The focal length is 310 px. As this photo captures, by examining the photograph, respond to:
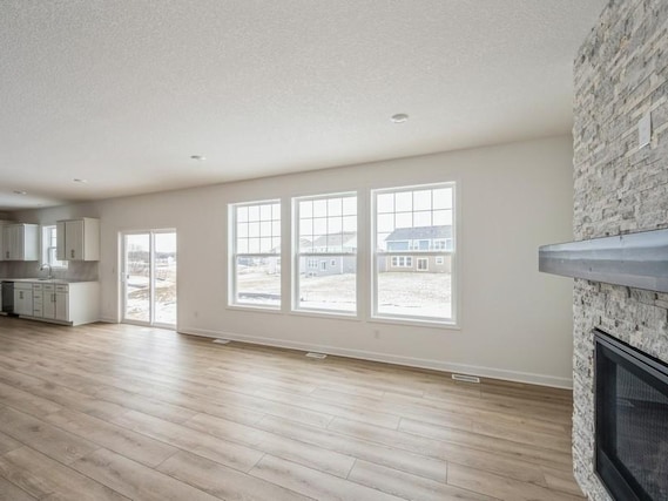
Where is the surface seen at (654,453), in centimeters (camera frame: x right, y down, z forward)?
(135, 86, 139)

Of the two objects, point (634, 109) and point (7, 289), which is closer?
point (634, 109)

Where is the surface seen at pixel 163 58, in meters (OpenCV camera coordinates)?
(-1.10, -1.23, 1.94)

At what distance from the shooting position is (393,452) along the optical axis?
2.28m

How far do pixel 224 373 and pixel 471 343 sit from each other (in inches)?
117

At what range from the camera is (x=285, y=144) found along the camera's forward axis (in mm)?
3545

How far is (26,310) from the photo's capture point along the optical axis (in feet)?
22.2

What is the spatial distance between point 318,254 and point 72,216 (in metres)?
6.48

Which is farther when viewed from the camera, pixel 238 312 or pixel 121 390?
pixel 238 312

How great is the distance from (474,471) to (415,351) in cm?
195

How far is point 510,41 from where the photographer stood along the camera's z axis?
1945 millimetres

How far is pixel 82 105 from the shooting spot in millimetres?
2497

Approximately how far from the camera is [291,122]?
2966 millimetres

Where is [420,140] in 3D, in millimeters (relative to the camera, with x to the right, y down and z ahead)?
(945, -1216, 3490)

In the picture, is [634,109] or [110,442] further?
[110,442]

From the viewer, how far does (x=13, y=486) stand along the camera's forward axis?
1.81m

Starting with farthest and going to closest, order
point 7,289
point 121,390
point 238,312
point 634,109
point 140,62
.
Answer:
point 7,289 → point 238,312 → point 121,390 → point 140,62 → point 634,109

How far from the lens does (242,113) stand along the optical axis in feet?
9.00

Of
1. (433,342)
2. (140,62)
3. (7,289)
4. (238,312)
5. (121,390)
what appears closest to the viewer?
(140,62)

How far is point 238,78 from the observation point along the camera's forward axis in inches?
86.6

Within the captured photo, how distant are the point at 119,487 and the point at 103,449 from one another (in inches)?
19.8

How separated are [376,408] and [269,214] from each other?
11.0 ft

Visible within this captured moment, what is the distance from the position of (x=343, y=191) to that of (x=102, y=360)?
4026 millimetres
